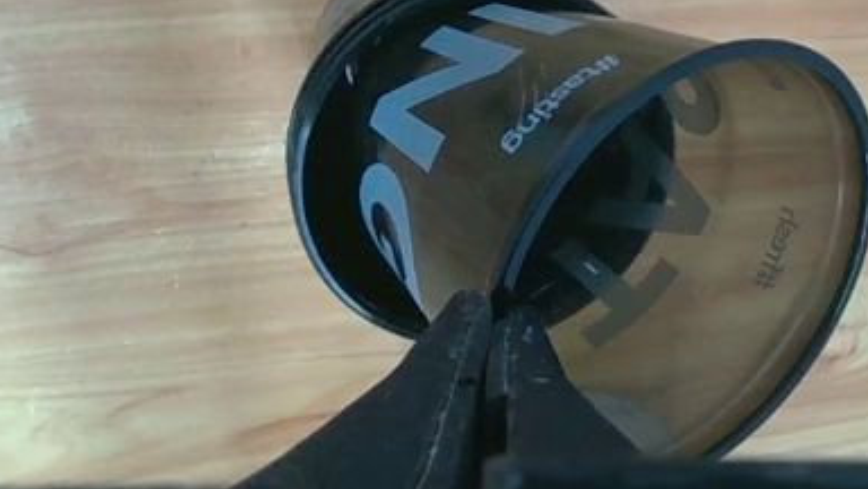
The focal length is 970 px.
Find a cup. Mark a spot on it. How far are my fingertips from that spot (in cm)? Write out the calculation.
Where the fingertips would meet: at (491, 311), depth ≈ 14.9 cm
Cup: at (482, 69), depth ≈ 18.1 cm
Forward = object depth − fingertip depth = 18.1 − 14.9 = 3.2 cm
Right of the fingertips ≈ -0.3 cm
Down from the fingertips ≈ -4.1 cm
Distance = √(forward² + right² + down²) = √(3.2² + (-0.3)² + (-4.1)²) = 5.2 cm
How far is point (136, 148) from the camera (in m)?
0.306
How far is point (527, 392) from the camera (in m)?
0.100
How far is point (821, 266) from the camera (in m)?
0.187
